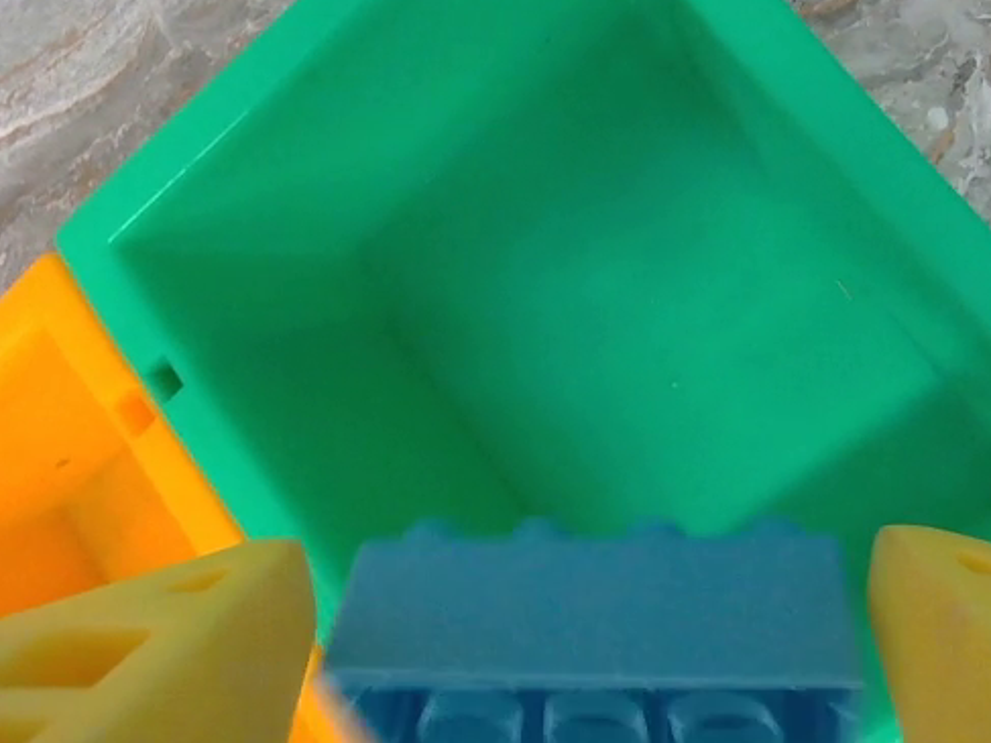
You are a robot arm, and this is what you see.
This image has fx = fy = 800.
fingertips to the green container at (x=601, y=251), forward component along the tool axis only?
10.9 cm

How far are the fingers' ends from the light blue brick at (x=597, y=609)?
0.7 cm

